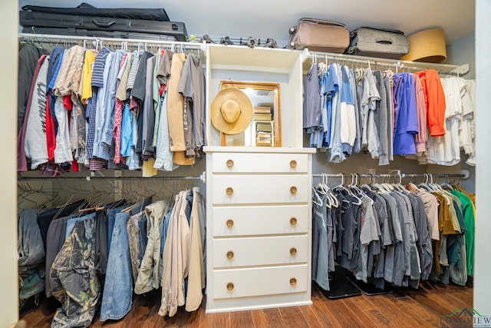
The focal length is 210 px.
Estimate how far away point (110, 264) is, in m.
1.414
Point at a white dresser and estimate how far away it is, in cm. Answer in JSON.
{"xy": [258, 192], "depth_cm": 149.6}
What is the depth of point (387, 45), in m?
1.779
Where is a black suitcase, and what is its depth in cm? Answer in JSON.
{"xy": [103, 24], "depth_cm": 155.4}
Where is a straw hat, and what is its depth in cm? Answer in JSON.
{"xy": [231, 110], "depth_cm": 170.6}
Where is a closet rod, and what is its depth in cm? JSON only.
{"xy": [108, 179], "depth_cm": 170.8}
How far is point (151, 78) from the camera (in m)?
1.462
